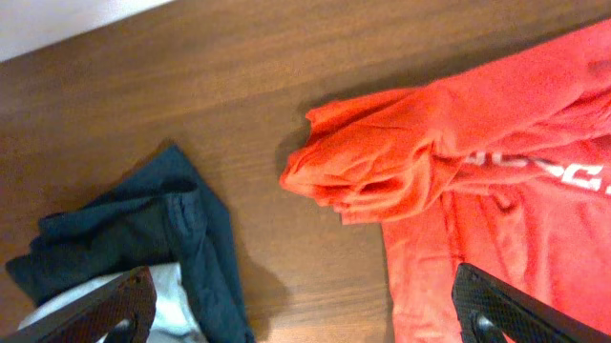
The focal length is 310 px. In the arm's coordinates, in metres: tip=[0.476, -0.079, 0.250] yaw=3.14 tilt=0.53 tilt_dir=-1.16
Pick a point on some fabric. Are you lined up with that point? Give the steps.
Fabric: at (463, 158)
Going straight down, the gripper lands at: (358, 209)
Gap right in the image ≈ 0.103 m
Gap up in the image ≈ 0.054 m
Image right, in the arm's axes = (cos(yaw), sin(yaw)) = (cos(3.14), sin(3.14)) = (-1.000, 0.002)
Image up, in the arm's axes = (-sin(yaw), cos(yaw)) = (-0.002, -1.000)
Move = gap right · image right + gap up · image up = 0.103 · (-1.000, 0.002) + 0.054 · (-0.002, -1.000) = (-0.103, -0.054) m
Target = tip + move = (0.476, -0.079) + (-0.103, -0.054) = (0.373, -0.133) m
Distance to move = √((-0.103)² + (-0.054)²) = 0.116 m
Lined up (within 0.02 m)? 0.116 ≥ 0.02, so no
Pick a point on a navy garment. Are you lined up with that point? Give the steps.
Navy garment: at (156, 223)
Going straight down, the gripper lands at: (358, 209)
Gap right in the image ≈ -0.226 m
Gap up in the image ≈ -0.019 m
Image right, in the arm's axes = (cos(yaw), sin(yaw)) = (cos(3.14), sin(3.14)) = (-1.000, 0.002)
Image up, in the arm's axes = (-sin(yaw), cos(yaw)) = (-0.002, -1.000)
Move = gap right · image right + gap up · image up = -0.226 · (-1.000, 0.002) + (-0.019) · (-0.002, -1.000) = (0.226, 0.019) m
Target = tip + move = (0.476, -0.079) + (0.226, 0.019) = (0.702, -0.060) m
Distance to move = √(0.226² + 0.019²) = 0.227 m
Lined up (within 0.02 m)? 0.227 ≥ 0.02, so no
